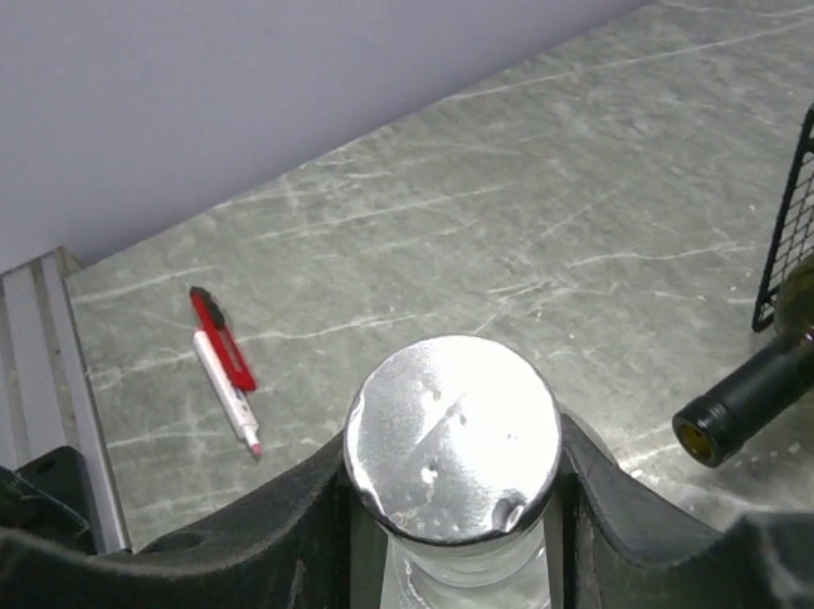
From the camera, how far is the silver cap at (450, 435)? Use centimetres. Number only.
9.8
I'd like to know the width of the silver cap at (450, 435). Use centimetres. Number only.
3.3
